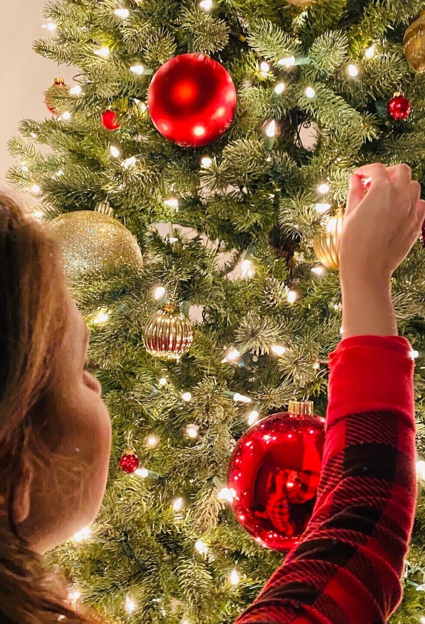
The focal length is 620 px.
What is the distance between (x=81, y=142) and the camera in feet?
3.26

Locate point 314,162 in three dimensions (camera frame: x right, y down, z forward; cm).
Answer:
(13, -20, 84)

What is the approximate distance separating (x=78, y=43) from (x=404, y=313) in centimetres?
66

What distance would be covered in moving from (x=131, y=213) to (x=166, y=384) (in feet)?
0.91

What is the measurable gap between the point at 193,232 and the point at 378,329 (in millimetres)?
1284

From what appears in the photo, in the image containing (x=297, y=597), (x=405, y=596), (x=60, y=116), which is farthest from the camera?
(x=60, y=116)

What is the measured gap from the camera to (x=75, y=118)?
1.07m

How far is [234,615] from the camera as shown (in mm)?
855

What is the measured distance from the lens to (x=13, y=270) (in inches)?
14.5

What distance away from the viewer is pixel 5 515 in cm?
37

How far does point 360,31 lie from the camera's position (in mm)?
813

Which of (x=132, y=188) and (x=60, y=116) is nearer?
(x=132, y=188)

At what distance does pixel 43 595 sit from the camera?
351 millimetres

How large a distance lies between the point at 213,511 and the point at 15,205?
0.48m

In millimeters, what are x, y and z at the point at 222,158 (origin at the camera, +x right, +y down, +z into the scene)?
(13, -204, 833)

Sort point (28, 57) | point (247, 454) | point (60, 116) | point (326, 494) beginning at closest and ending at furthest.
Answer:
point (326, 494)
point (247, 454)
point (60, 116)
point (28, 57)

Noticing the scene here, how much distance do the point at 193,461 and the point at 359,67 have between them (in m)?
0.55

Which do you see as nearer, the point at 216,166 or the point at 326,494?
the point at 326,494

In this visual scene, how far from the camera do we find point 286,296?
82cm

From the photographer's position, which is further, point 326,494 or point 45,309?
point 326,494

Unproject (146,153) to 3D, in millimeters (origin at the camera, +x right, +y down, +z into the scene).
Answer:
(-97, -231, 910)

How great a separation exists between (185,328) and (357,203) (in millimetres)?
312

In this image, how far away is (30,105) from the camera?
1883 millimetres
